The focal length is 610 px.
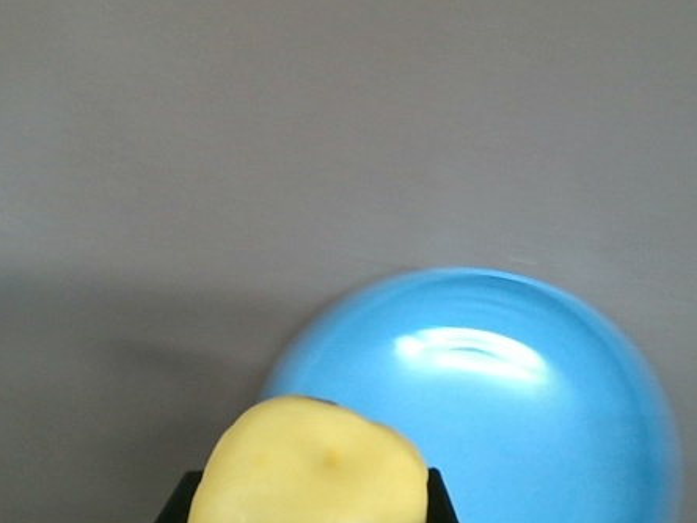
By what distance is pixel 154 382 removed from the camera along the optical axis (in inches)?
12.26

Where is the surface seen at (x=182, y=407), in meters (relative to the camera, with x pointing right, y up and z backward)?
(-0.085, -0.075, -0.311)

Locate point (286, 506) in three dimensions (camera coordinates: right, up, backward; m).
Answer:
(-0.014, -0.054, -0.131)

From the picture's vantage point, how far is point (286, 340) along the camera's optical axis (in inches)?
12.33

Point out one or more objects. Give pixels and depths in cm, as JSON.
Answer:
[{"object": "plate", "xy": [490, 409], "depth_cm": 30.4}, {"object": "yellow potato", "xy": [305, 519], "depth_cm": 13.0}]

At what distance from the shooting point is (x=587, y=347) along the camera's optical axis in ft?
0.979

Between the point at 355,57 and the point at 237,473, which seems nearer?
the point at 237,473

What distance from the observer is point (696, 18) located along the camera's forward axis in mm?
326

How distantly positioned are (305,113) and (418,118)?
5.9 centimetres

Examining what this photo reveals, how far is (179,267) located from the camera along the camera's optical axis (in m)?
0.315

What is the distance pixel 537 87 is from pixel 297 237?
15.0cm

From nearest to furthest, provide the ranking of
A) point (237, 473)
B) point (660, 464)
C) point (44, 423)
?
point (237, 473) < point (660, 464) < point (44, 423)

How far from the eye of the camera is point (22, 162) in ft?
1.043

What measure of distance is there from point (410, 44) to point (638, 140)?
13.1 cm

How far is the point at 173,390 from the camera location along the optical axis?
0.311m

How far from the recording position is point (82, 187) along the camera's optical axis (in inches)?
12.50

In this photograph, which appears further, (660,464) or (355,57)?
(355,57)
